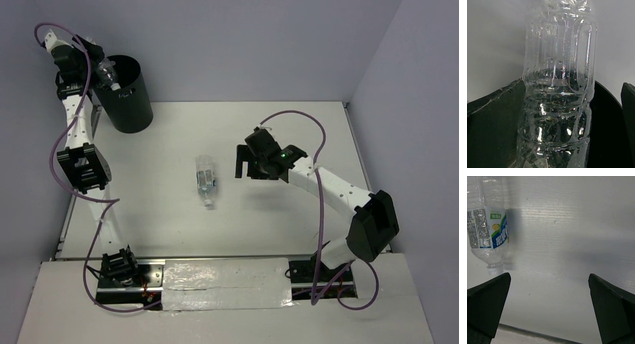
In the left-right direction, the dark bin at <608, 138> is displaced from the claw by 42 millimeters to the right.
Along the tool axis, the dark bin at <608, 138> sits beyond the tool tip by 7 millimeters.
